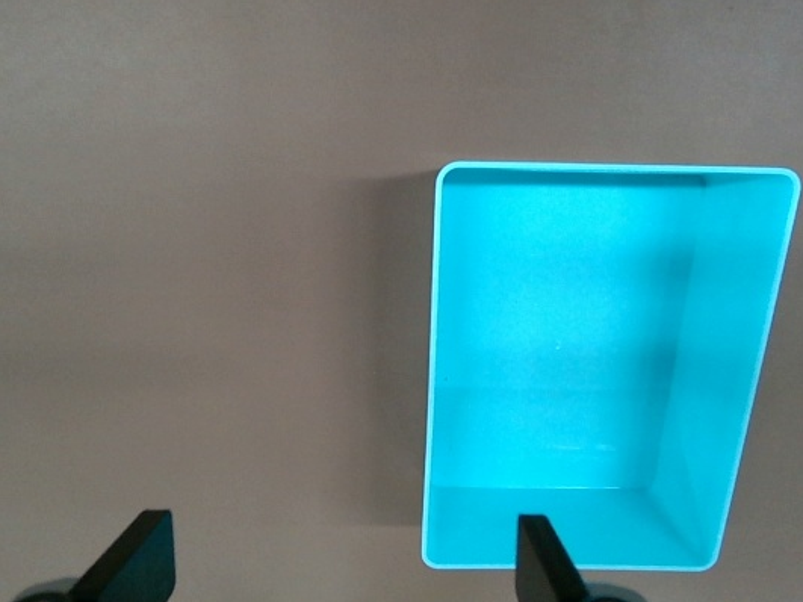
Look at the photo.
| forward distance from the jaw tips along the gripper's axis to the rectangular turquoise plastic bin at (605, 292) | 13.5 inches |
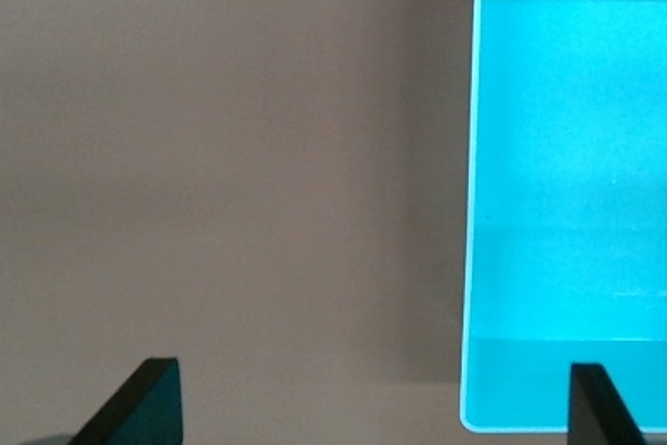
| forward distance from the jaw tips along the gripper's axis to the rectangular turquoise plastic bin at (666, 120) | 13.5 inches |
